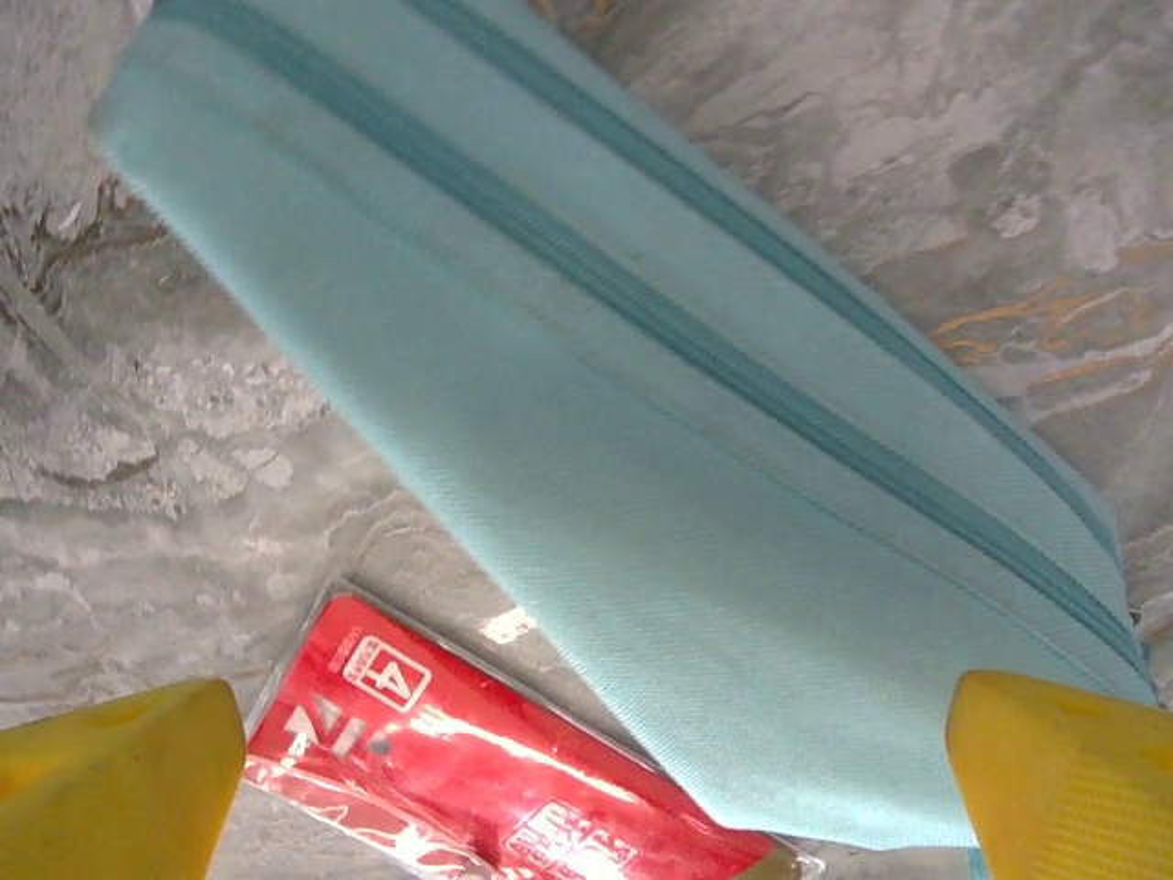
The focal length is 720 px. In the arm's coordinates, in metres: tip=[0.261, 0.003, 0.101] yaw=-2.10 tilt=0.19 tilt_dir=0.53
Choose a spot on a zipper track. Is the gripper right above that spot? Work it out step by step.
Zipper track: pixel (250, 32)
Going straight down, the gripper lands at: (618, 615)
Offset right in the image ~ -0.058 m
Offset up in the image ~ 0.088 m
Image right, in the arm's axes = (cos(yaw), sin(yaw)) = (cos(-2.10), sin(-2.10)) = (-0.505, -0.863)
Image up, in the arm's axes = (-sin(yaw), cos(yaw)) = (0.863, -0.505)
Move = offset right * image right + offset up * image up = -0.058 * (-0.505, -0.863) + 0.088 * (0.863, -0.505) = (0.105, 0.006) m
New position = tip + move = (0.261, 0.003) + (0.105, 0.006) = (0.366, 0.009) m
Distance to move = sqrt(0.105**2 + 0.006**2) = 0.105 m
Lined up (within 0.02 m)? 0.105 >= 0.02, so no
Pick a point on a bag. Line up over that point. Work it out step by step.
Bag: pixel (763, 514)
Going straight down, the gripper lands at: (618, 615)
Offset right in the image ~ 0.022 m
Offset up in the image ~ 0.015 m
Image right, in the arm's axes = (cos(yaw), sin(yaw)) = (cos(-2.10), sin(-2.10)) = (-0.505, -0.863)
Image up, in the arm's axes = (-sin(yaw), cos(yaw)) = (0.863, -0.505)
Move = offset right * image right + offset up * image up = 0.022 * (-0.505, -0.863) + 0.015 * (0.863, -0.505) = (0.002, -0.027) m
New position = tip + move = (0.261, 0.003) + (0.002, -0.027) = (0.263, -0.024) m
Distance to move = sqrt(0.002**2 + (-0.027)**2) = 0.027 m
Already lined up (within 0.02 m)? 0.027 >= 0.02, so no
